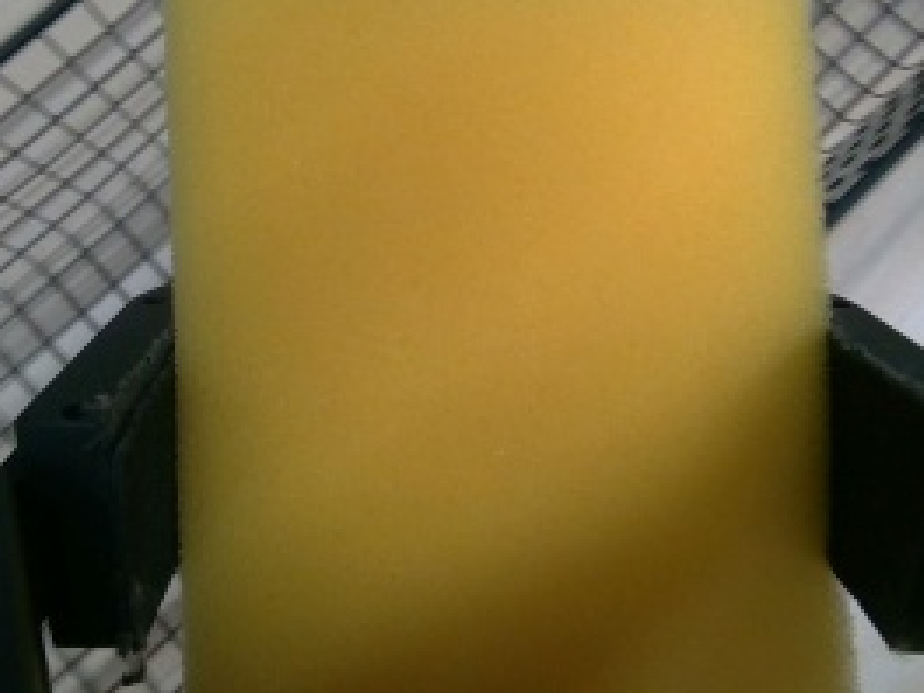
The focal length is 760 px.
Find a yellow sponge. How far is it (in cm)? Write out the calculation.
Pixel: (502, 309)
Endpoints: (179, 327), (823, 308)
Apparent size = sqrt((823 - 179)**2 + (327 - 308)**2) = 644 px
True size ~ 6.7 cm
Depth = focal length * true size / apparent size = 760 * 6.7 / 644 = 7.9 cm
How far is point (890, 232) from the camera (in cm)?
22.5
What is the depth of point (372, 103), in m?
0.076
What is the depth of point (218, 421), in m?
0.076
